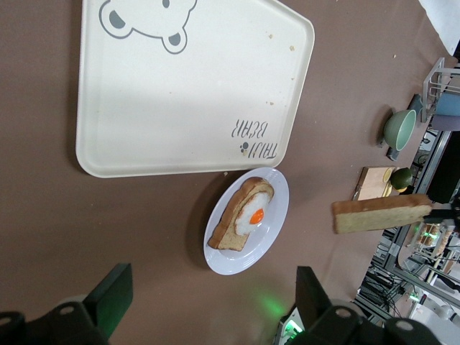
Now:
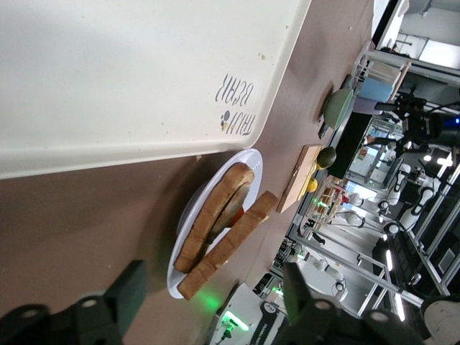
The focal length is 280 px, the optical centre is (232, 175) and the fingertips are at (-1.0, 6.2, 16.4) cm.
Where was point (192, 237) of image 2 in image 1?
[220, 225]
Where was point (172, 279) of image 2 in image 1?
[207, 252]
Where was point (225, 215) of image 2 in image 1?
[243, 212]
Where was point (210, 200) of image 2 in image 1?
[231, 201]
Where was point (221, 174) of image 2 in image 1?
[239, 184]
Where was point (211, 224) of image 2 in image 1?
[232, 217]
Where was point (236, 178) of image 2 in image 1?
[249, 187]
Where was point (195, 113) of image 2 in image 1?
[216, 145]
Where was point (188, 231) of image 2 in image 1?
[217, 222]
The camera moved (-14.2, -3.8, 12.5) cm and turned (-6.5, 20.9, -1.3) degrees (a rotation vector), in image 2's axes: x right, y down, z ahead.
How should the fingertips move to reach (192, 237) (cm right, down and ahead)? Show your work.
Match in image 1: (220, 225)
Lens distortion: small
Corrected for the turn = (220, 225) rotated by (6.5, -20.9, 1.3) degrees = (111, 194)
Disparity in x = 111 - 192 = -81 px
Pixels from centre = 111 - 232 = -121 px
Depth = (focal length * move right - pixels from centre * move ahead) / disparity = (280 * (-14.2) - (-121) * 12.5) / (-81) = (-3976 - (-1512.5)) / (-81) = -2463.5 / (-81) = 30.4 cm
Right of the camera = (x - centre x) * depth / focal length = (192 - 232) * 30.4 / 280 = -4.3 cm
Down from the camera = (y - centre y) * depth / focal length = (237 - 175) * 30.4 / 280 = 6.7 cm
From the fingertips = (right, down, depth) - fingertips = (-4.3, 6.7, 30.4) - (-1.0, 6.2, 16.4) = (-3.3, 0.5, 14.0) cm
Between the fingers? no
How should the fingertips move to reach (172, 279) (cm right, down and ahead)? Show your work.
Match in image 1: (207, 252)
Lens distortion: small
Corrected for the turn = (207, 252) rotated by (6.5, -20.9, 1.3) degrees = (96, 223)
Disparity in x = 96 - 172 = -76 px
Pixels from centre = 96 - 232 = -136 px
Depth = (focal length * move right - pixels from centre * move ahead) / disparity = (280 * (-14.2) - (-136) * 12.5) / (-76) = (-3976 - (-1700)) / (-76) = -2276 / (-76) = 29.9 cm
Right of the camera = (x - centre x) * depth / focal length = (172 - 232) * 29.9 / 280 = -6.4 cm
Down from the camera = (y - centre y) * depth / focal length = (279 - 175) * 29.9 / 280 = 11.1 cm
From the fingertips = (right, down, depth) - fingertips = (-6.4, 11.1, 29.9) - (-1.0, 6.2, 16.4) = (-5.4, 4.9, 13.5) cm
Between the fingers? no
